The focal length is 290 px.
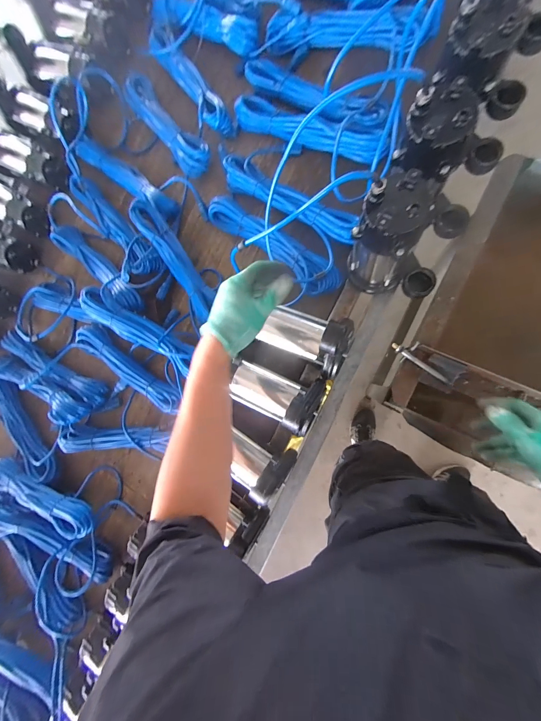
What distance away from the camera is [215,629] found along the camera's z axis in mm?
221

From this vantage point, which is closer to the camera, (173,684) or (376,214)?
(173,684)

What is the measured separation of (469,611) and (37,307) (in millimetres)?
990

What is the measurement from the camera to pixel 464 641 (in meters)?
0.185

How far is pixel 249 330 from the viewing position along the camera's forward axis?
0.375 m

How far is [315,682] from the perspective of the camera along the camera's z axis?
171mm

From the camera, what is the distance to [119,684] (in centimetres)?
19.2

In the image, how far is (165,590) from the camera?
0.257 metres

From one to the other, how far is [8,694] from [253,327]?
1.066m

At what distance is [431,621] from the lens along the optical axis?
19.7 cm

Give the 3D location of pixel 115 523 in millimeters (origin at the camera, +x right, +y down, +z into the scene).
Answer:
(-379, 399, 703)

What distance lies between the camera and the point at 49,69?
2.543 feet

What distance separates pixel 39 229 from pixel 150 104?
0.433 meters

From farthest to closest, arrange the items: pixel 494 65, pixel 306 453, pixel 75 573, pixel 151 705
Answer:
pixel 75 573 > pixel 306 453 > pixel 494 65 > pixel 151 705

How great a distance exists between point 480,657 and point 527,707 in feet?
0.080

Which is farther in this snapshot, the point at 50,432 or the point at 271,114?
the point at 50,432

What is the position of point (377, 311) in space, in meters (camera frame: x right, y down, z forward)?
(0.224, -0.102, 0.599)

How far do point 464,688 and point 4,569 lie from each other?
988 millimetres

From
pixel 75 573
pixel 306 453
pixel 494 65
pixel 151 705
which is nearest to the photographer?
pixel 151 705

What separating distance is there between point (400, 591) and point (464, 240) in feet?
2.075

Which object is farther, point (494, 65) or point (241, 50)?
point (241, 50)

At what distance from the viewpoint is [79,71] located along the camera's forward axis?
71.6 centimetres

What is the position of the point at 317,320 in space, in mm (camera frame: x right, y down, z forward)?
(90, -78, 553)
